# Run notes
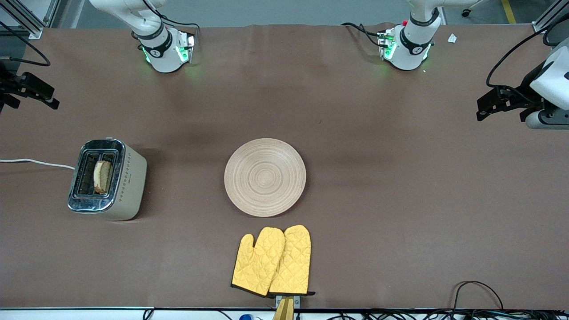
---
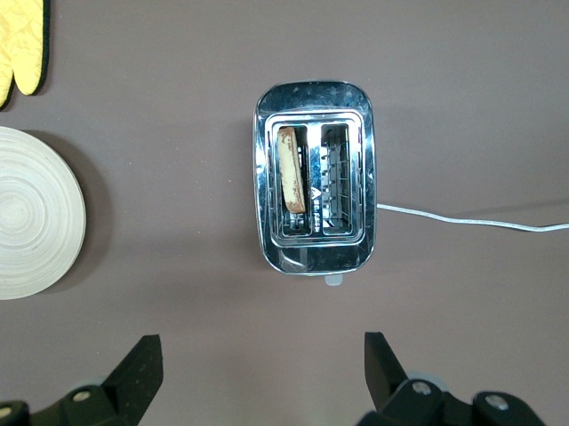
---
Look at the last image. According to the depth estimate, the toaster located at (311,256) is 44.9 centimeters from the camera.
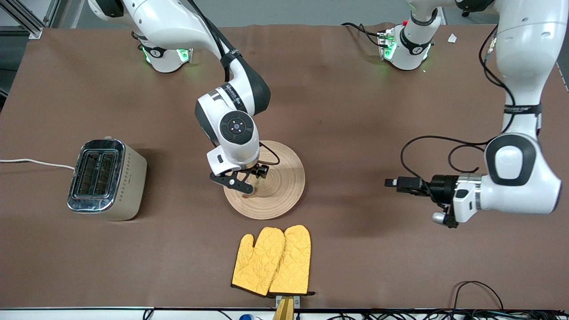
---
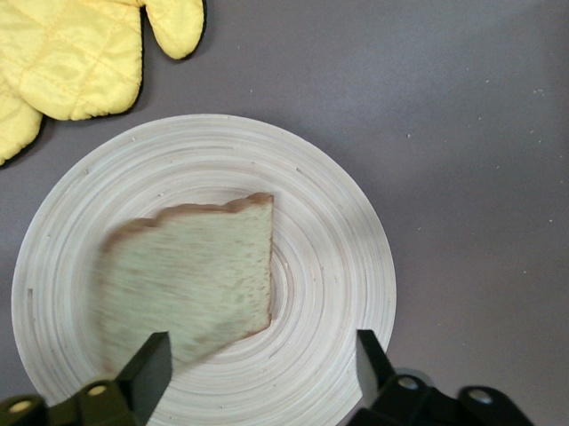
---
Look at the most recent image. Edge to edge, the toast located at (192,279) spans 14.1 centimeters.
